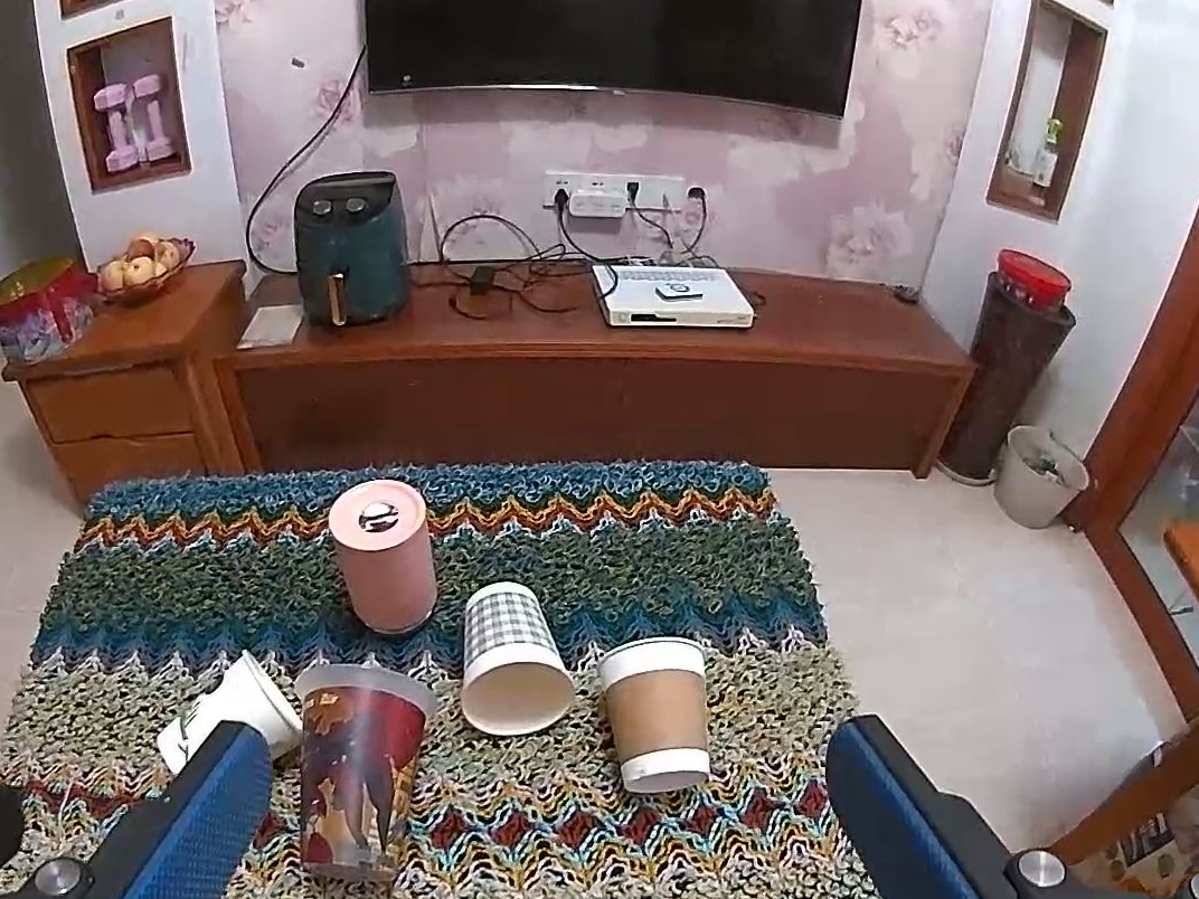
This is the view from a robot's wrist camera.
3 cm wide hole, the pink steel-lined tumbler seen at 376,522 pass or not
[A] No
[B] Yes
[A]
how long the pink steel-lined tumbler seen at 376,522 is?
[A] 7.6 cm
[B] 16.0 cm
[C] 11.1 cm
[C]
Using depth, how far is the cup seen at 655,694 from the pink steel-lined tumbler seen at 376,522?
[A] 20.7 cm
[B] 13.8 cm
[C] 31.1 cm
[A]
